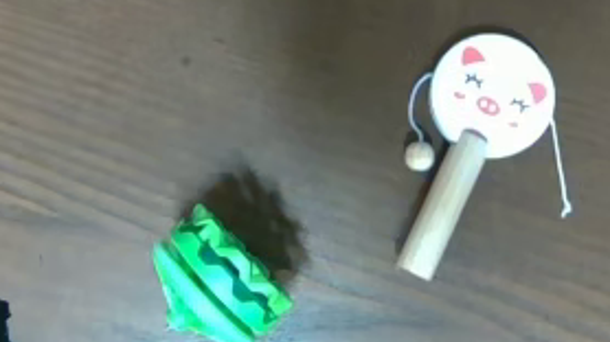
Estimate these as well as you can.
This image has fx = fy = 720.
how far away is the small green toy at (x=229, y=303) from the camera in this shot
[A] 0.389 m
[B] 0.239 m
B
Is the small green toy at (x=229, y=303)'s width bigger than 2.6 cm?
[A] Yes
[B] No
A
